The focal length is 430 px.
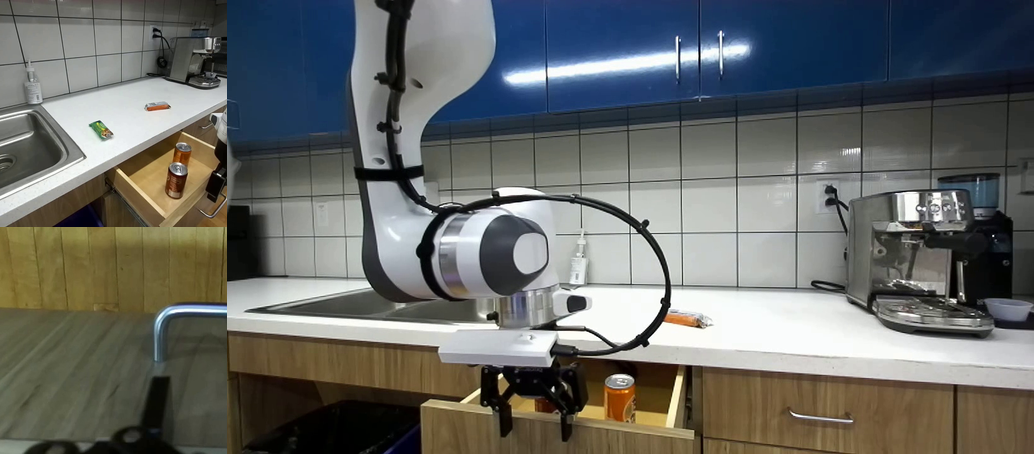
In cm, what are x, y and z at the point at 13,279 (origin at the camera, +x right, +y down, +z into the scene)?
(-21.8, -13.8, 105.2)

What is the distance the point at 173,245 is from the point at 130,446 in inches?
34.55

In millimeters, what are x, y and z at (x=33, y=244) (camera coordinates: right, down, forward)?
(-170, -212, 1019)

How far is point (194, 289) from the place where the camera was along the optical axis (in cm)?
96.3

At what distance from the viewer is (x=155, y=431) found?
4.90 inches

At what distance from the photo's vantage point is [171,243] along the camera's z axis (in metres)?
0.95

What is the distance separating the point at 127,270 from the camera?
3.237ft

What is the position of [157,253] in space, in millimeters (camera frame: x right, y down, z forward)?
(98, -193, 961)

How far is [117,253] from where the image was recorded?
3.221ft

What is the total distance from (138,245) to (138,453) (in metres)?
0.89

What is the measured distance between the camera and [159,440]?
4.56 inches

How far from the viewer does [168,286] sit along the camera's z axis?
38.35 inches

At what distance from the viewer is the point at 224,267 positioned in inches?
36.83

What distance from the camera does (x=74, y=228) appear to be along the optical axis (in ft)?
3.24
